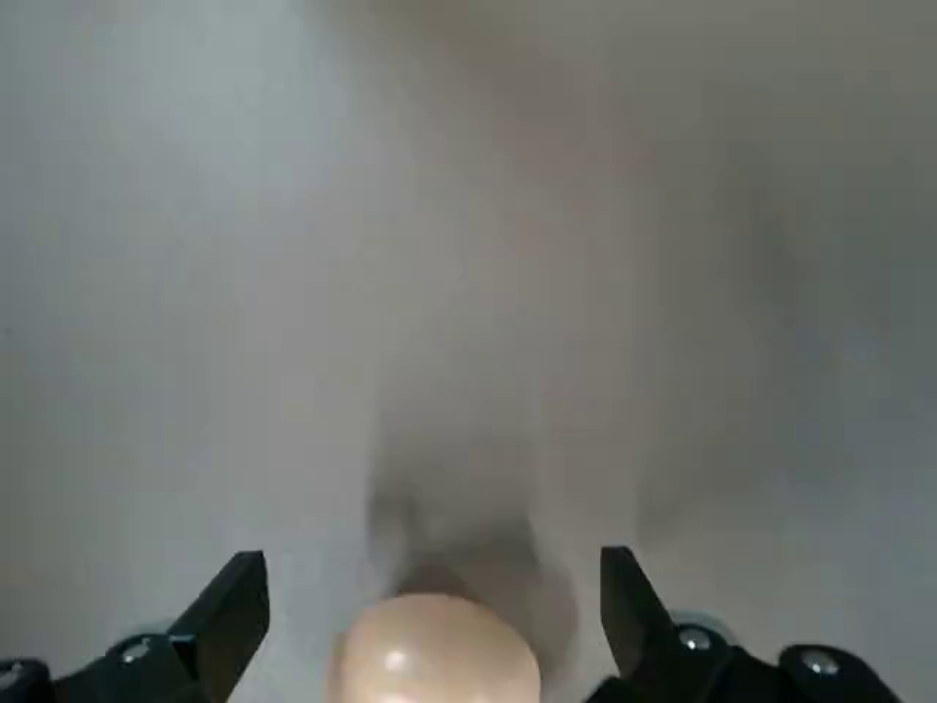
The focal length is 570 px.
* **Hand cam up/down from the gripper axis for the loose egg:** Down.
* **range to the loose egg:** 14.2 centimeters.
